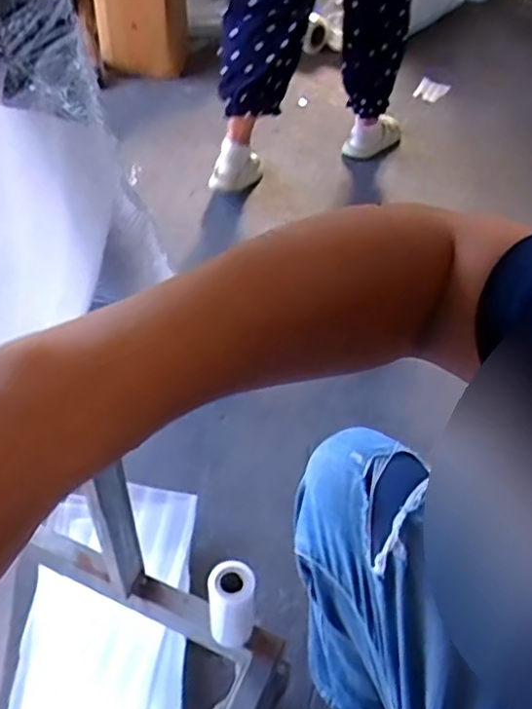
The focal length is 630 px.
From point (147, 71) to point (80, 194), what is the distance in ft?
6.785

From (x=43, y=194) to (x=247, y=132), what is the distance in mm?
1320

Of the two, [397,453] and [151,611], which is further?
[151,611]

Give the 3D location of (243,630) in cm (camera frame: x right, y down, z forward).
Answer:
(-2.5, 30.4, 69.8)

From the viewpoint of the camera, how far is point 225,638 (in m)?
0.701

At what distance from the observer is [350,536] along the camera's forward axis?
50.5cm

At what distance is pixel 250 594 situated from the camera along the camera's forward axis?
25.61 inches

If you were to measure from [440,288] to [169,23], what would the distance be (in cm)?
211.9

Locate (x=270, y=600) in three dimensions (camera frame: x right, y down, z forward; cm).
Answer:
(0.6, 34.4, 88.7)

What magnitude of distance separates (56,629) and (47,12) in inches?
30.65

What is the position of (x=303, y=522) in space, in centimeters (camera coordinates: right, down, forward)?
(3.3, 14.6, 55.0)

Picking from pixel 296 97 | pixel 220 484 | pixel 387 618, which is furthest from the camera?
pixel 296 97

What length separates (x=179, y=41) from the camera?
223.1cm

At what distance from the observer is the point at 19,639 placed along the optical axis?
840 millimetres

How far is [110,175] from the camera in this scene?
331 millimetres

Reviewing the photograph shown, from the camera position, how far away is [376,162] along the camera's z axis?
1775 mm

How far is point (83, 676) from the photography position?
0.788m

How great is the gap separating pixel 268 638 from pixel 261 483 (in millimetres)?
320

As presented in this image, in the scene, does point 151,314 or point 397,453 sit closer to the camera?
point 151,314

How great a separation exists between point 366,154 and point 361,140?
1.90 inches

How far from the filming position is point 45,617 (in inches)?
33.55

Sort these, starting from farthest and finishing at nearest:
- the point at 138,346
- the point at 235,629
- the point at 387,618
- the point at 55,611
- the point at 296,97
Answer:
the point at 296,97 → the point at 55,611 → the point at 235,629 → the point at 387,618 → the point at 138,346

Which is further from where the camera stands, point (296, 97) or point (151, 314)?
point (296, 97)
